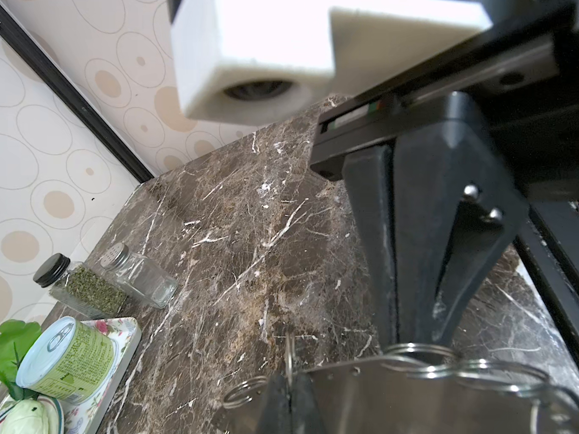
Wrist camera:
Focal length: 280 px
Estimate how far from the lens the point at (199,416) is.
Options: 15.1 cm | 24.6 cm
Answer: 24.6 cm
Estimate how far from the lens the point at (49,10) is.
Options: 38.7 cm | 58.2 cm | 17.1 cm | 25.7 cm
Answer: 58.2 cm
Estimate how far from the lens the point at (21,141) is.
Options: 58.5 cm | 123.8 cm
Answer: 58.5 cm
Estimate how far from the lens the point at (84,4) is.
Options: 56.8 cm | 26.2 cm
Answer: 56.8 cm
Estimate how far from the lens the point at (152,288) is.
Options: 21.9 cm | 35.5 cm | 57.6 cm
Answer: 35.5 cm
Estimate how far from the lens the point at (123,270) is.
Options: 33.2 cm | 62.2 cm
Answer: 33.2 cm
